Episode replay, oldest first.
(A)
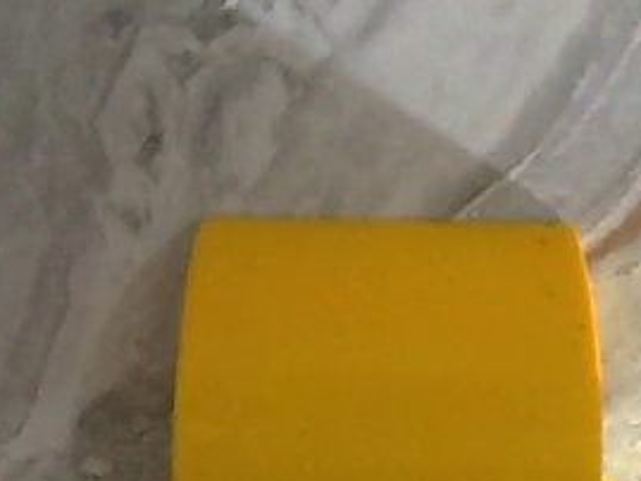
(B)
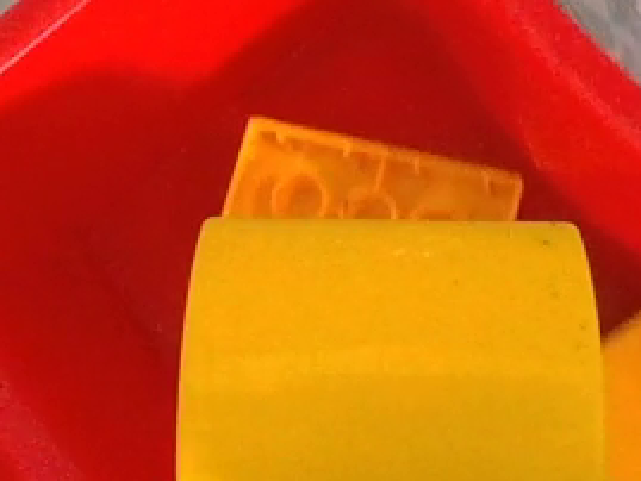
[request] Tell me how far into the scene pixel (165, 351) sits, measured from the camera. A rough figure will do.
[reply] roughly 9 inches
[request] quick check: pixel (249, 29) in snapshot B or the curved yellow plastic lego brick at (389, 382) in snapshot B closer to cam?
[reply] the curved yellow plastic lego brick at (389, 382) in snapshot B
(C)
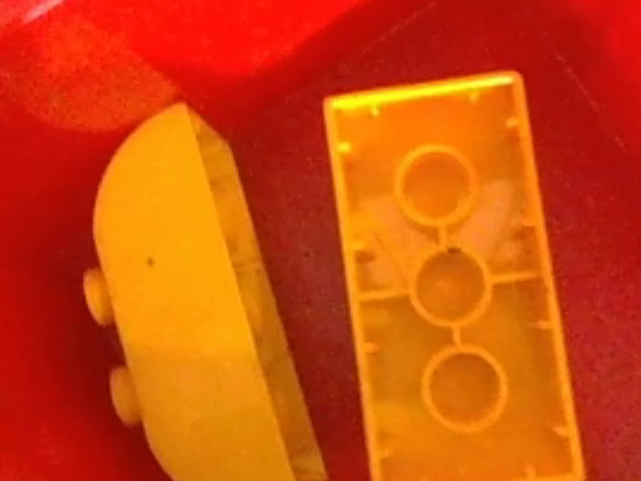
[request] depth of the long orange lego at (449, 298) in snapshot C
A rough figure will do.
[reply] roughly 5 inches
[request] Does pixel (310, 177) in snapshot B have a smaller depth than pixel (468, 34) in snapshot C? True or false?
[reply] false
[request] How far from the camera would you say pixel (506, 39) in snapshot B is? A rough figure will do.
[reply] roughly 6 inches
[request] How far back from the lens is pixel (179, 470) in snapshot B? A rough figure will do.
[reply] roughly 3 inches
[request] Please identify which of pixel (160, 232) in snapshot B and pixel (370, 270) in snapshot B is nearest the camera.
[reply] pixel (370, 270) in snapshot B
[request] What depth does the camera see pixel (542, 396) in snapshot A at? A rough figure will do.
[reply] roughly 3 inches
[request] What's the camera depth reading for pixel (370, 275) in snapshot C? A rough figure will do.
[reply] roughly 5 inches
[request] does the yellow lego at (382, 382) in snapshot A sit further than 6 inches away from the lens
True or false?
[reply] false
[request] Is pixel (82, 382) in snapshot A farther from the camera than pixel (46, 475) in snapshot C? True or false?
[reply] false
